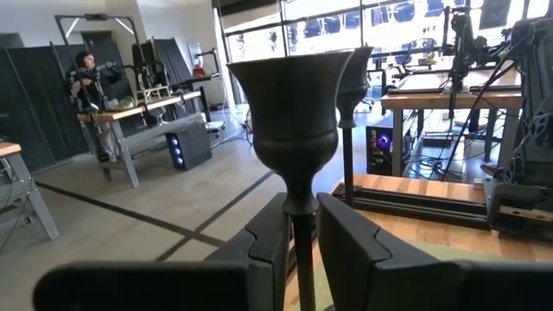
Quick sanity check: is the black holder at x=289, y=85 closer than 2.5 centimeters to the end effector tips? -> no
